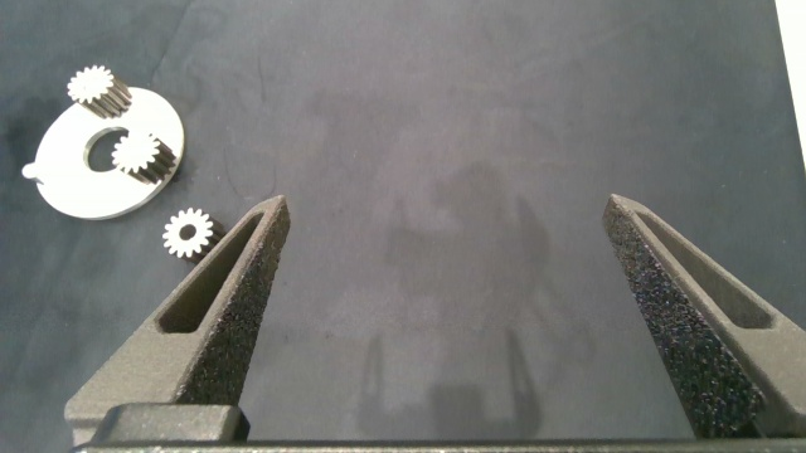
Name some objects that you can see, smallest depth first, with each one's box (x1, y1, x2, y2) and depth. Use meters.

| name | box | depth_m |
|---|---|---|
| small metal gear | [162, 208, 225, 263] | 0.340 |
| small metal gear | [112, 131, 176, 184] | 0.348 |
| small metal gear | [67, 65, 131, 118] | 0.372 |

